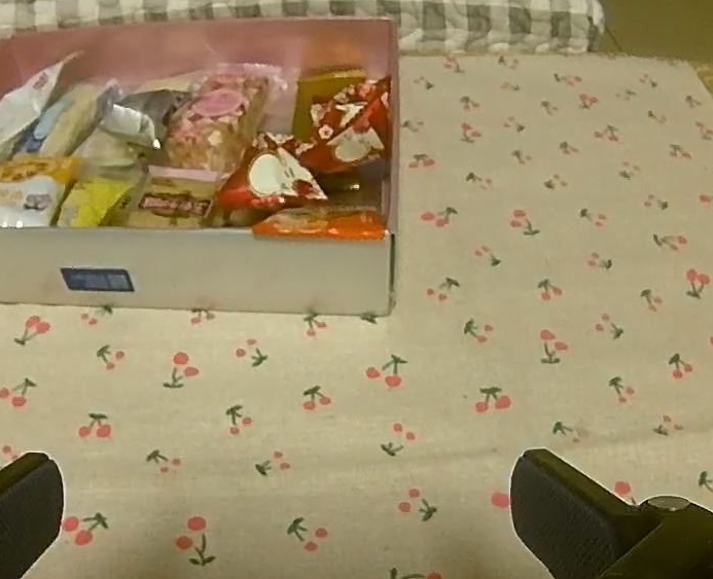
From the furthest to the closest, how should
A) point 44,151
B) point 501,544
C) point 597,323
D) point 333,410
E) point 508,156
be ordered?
point 508,156, point 44,151, point 597,323, point 333,410, point 501,544

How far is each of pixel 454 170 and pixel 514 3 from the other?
168 millimetres

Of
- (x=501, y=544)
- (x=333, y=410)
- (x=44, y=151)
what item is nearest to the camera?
(x=501, y=544)

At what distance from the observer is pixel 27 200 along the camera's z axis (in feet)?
1.05

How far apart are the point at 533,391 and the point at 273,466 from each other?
10.4cm

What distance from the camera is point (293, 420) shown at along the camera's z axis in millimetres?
284

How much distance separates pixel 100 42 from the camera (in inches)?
17.29

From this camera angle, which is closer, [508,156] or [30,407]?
[30,407]

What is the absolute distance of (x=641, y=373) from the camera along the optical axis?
297 mm

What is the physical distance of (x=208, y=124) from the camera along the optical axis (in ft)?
1.23

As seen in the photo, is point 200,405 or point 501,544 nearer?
point 501,544

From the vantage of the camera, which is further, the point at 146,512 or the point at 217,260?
the point at 217,260

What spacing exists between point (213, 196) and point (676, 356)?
0.704 feet

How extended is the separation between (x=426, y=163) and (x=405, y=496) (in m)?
0.19

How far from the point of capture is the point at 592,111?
1.425 feet

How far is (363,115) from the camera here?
0.34 metres

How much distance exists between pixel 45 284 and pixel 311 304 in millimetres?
117

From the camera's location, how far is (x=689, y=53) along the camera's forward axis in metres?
1.22

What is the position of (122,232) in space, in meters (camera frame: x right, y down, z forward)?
(-0.092, -0.022, 0.293)

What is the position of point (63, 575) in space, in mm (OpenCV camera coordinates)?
(-98, 98, 236)

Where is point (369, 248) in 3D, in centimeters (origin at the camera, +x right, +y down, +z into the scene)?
(0.5, -1.6, 29.4)

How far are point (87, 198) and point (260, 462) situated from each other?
15.6 cm

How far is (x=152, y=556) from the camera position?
0.24 m
